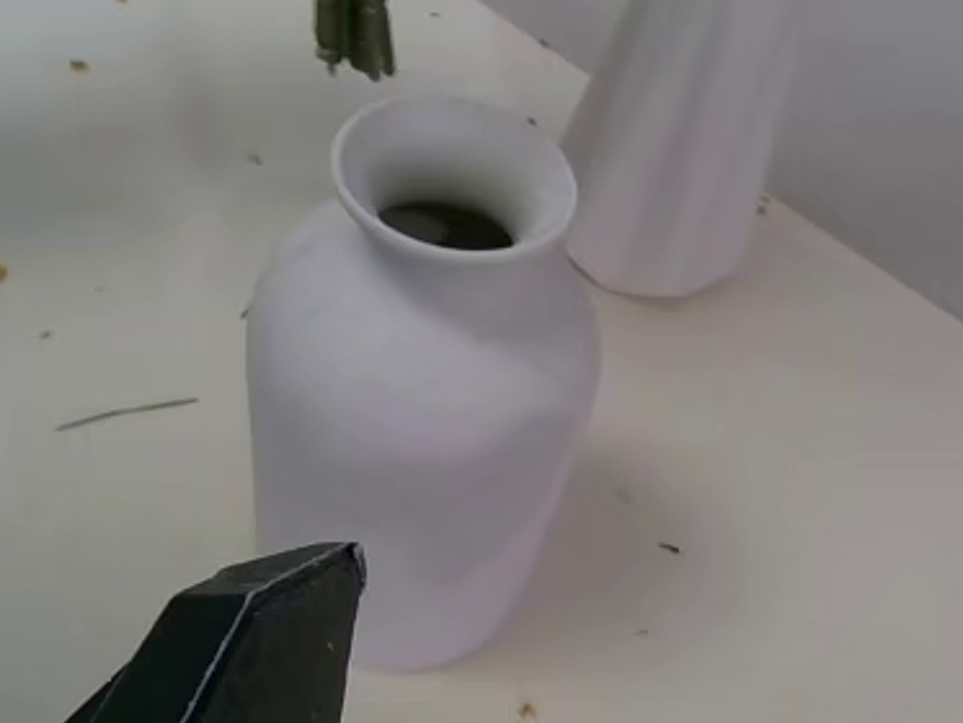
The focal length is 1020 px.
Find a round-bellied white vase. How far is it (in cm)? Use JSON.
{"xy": [427, 409], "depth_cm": 20.8}
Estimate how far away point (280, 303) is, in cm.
20.0
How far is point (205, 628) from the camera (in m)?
0.074
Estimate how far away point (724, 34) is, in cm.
33.4
